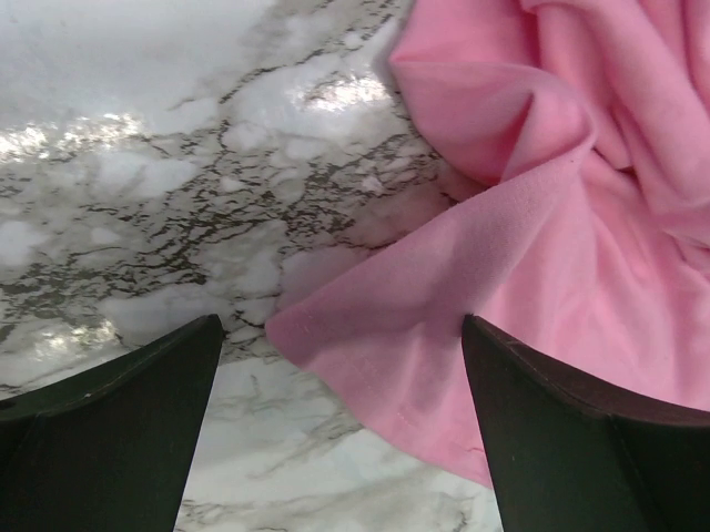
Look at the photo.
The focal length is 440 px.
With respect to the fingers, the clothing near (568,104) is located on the right.
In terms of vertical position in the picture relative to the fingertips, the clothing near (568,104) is further up.
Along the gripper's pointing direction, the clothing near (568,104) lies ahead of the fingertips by 3.4 cm.
